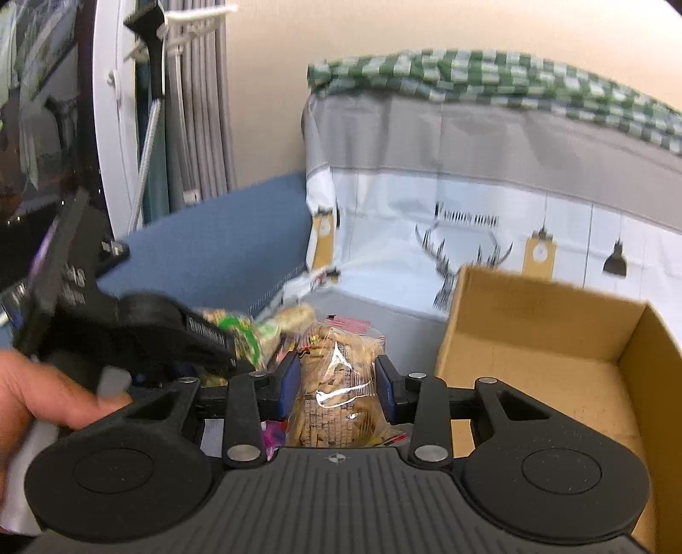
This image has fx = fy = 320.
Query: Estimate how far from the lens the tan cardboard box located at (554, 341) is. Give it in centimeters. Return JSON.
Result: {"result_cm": 35.2}
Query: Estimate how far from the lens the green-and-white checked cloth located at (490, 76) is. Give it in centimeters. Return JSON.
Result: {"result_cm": 46.6}
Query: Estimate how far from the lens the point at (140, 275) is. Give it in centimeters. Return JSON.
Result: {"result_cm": 30.3}
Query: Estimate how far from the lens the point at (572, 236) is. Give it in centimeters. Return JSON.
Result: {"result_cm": 46.9}
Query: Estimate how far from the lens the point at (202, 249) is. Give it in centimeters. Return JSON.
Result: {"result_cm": 38.0}
